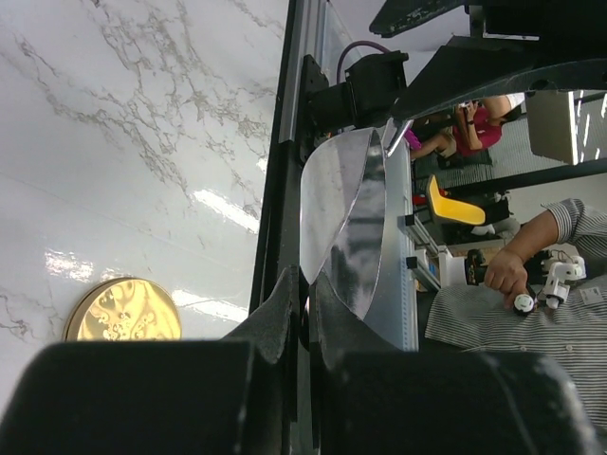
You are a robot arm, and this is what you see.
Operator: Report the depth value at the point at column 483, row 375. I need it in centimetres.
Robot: 3.2 cm.
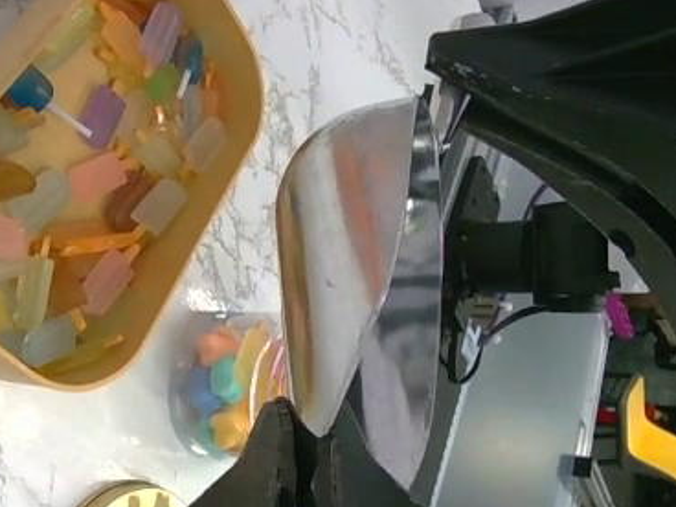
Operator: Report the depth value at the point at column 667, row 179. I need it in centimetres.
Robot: 16.6 cm.
